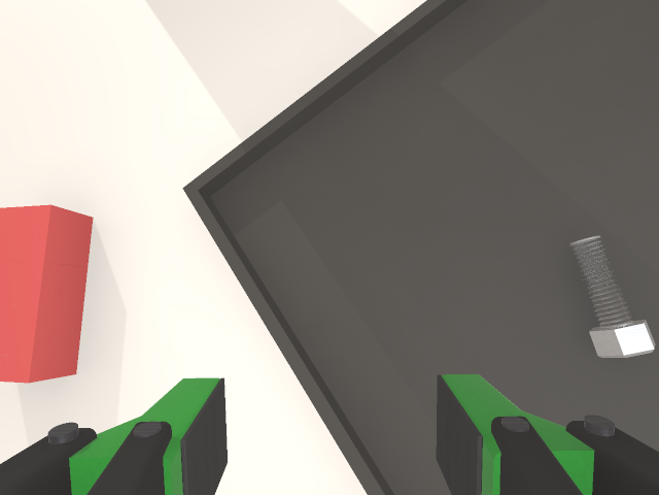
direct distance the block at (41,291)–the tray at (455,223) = 179 millimeters.
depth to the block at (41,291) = 171 millimeters.
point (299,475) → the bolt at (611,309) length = 131 millimeters.
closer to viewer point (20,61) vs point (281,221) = Point (281,221).
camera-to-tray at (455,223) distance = 158 millimeters.
